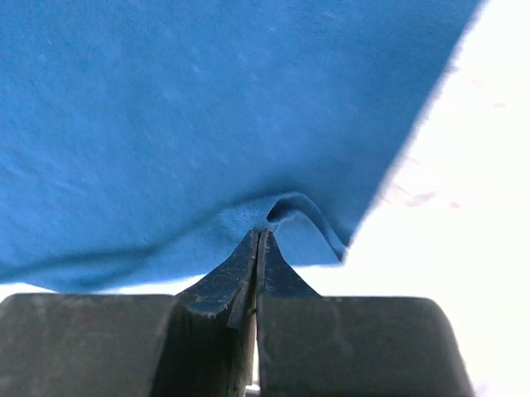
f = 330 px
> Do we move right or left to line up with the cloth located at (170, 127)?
I'm going with left.
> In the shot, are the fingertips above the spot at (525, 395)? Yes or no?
Yes.
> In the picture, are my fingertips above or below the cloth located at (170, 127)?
In the picture, the fingertips are below the cloth located at (170, 127).
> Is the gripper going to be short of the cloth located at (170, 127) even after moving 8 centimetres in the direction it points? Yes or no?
No
